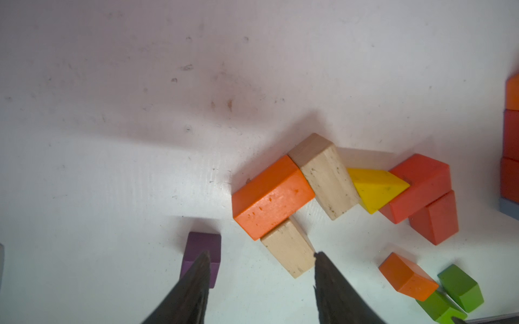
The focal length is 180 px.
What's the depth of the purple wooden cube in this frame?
Approx. 15.7 cm
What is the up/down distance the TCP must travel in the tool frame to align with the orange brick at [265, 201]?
Up 0.2 cm
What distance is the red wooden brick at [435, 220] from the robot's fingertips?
Approx. 19.0 cm
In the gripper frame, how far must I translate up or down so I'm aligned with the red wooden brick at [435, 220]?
Down 4.2 cm
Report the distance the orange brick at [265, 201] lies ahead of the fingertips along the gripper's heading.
Approx. 4.3 cm
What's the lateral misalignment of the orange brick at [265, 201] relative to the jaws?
Right 0.4 cm
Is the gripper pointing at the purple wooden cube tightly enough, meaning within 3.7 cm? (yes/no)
No
